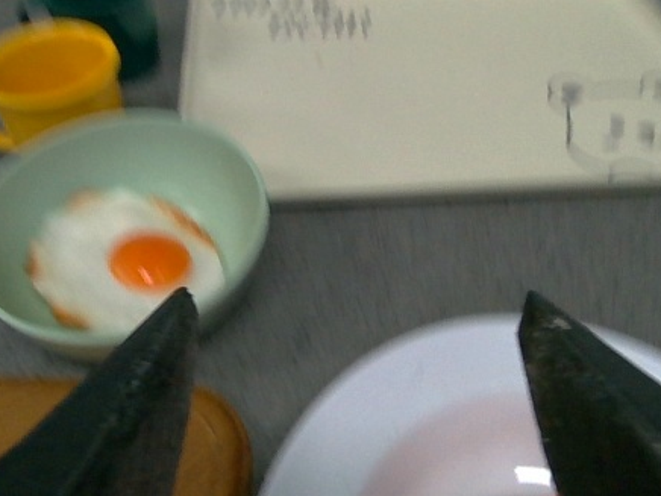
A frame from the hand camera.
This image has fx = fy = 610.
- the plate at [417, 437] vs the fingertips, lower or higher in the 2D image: lower
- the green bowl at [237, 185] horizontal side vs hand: left
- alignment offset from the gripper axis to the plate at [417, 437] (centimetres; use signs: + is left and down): -3.9, 13.5
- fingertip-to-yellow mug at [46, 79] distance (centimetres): 32.4
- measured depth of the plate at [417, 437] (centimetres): 24.0
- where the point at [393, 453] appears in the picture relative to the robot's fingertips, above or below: below
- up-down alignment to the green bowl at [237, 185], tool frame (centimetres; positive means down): 7.8
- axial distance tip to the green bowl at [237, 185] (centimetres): 18.8
